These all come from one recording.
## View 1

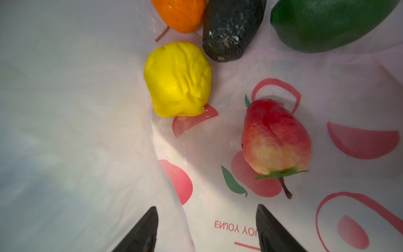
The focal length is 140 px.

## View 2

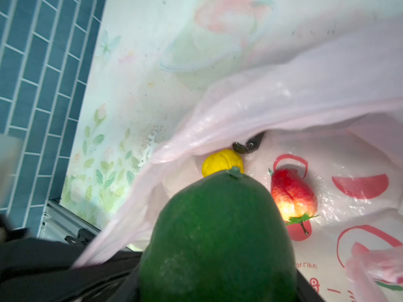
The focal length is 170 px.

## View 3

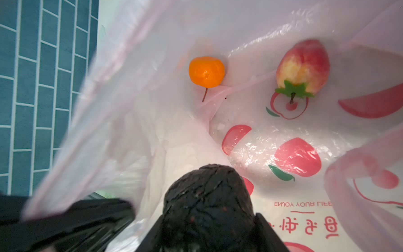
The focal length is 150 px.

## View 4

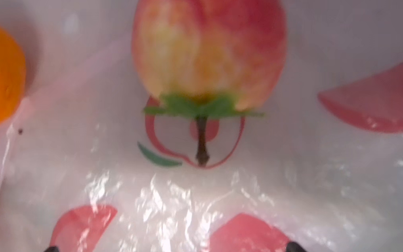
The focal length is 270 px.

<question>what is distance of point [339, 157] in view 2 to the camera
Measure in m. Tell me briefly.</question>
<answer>The camera is 0.24m from point [339, 157] in view 2.</answer>
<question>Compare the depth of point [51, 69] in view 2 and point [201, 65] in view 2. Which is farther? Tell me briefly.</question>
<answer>It would be point [51, 69] in view 2.</answer>
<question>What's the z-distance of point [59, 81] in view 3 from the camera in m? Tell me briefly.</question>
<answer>Depth: 0.53m.</answer>
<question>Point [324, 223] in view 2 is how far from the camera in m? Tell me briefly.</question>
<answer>Somewhere near 0.24m.</answer>
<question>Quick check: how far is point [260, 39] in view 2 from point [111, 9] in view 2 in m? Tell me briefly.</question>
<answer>Roughly 0.53m.</answer>
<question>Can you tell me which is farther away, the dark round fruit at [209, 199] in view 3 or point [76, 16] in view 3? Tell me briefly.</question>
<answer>I think point [76, 16] in view 3.</answer>
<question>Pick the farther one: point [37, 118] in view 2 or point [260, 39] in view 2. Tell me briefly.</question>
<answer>Point [37, 118] in view 2 is the more distant one.</answer>
